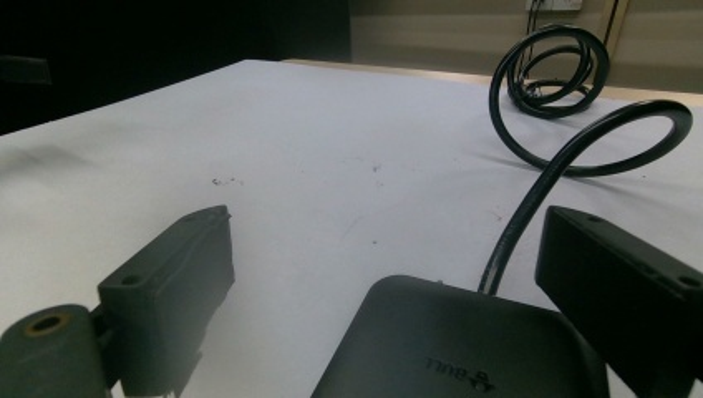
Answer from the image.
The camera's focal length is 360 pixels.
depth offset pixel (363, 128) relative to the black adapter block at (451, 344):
261 mm
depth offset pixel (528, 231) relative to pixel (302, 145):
-131 mm
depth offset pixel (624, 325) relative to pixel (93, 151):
-308 mm
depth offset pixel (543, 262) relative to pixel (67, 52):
-585 mm
